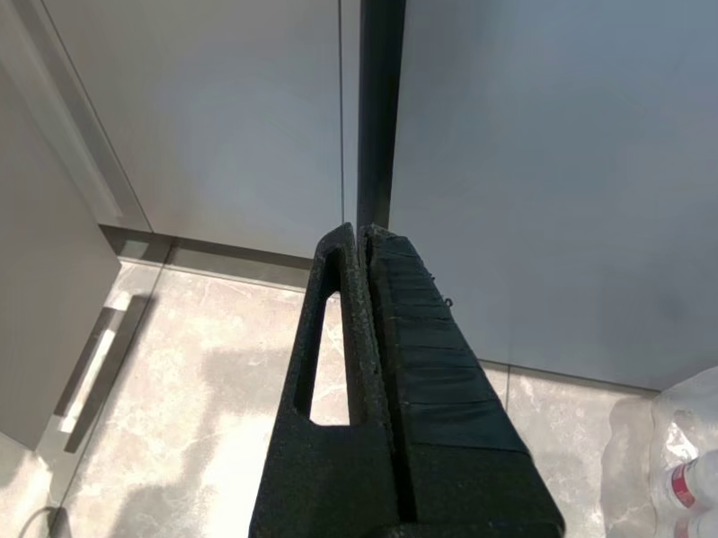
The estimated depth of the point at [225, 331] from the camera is 0.91 metres.
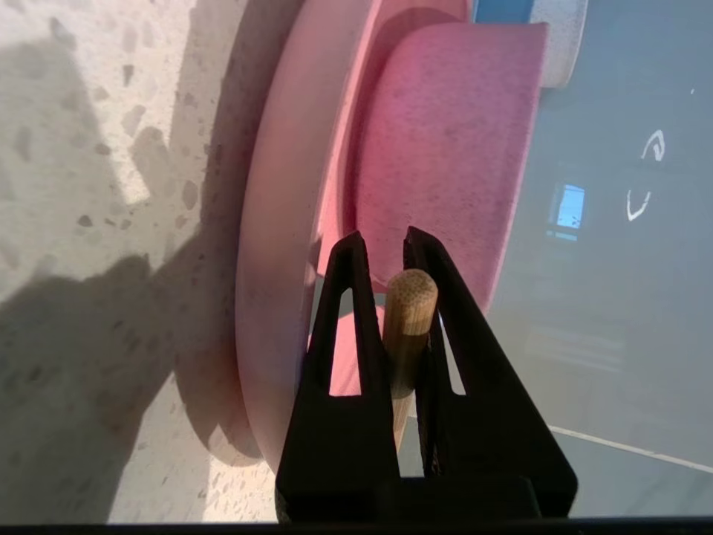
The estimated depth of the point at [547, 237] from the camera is 0.42 metres.
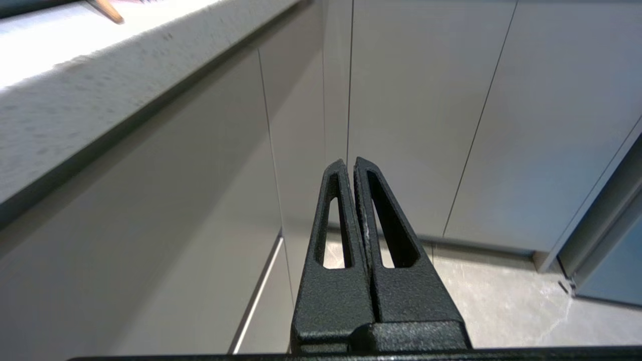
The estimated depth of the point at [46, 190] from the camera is 0.17 metres.
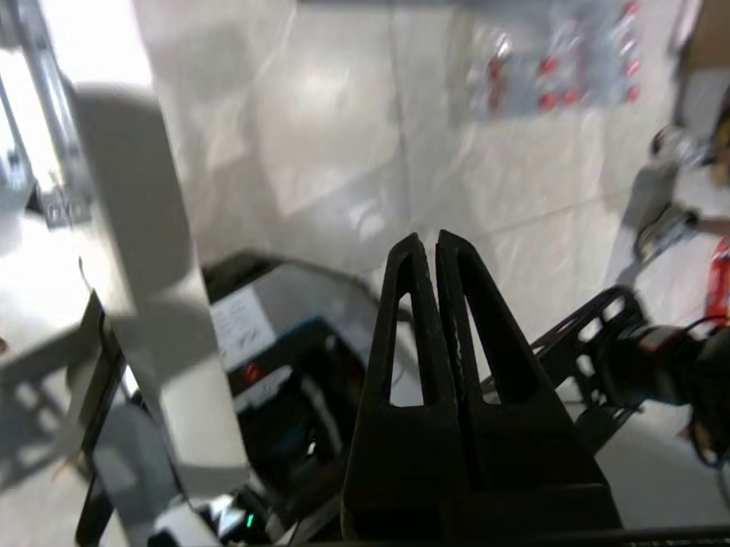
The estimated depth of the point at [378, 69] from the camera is 1.02 metres.
